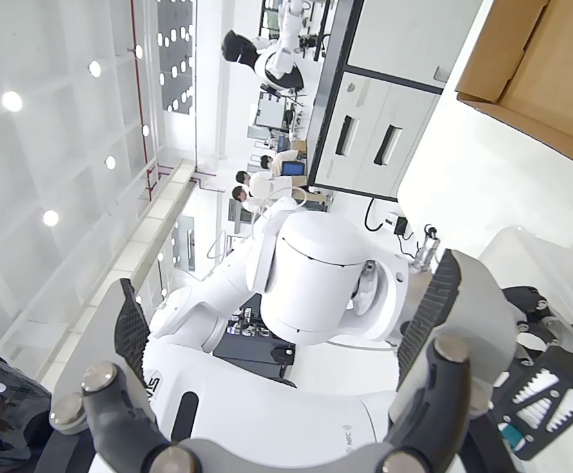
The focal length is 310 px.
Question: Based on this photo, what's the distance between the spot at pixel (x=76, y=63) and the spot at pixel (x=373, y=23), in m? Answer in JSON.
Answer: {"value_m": 5.671}

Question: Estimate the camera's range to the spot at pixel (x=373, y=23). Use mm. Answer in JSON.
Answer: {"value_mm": 784}

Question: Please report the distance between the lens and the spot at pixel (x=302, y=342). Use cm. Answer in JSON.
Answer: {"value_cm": 25.7}

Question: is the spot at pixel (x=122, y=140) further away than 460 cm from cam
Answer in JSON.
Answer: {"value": true}

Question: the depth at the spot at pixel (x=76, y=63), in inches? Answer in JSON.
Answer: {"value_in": 189.1}

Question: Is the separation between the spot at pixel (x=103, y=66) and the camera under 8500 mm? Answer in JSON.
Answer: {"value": true}

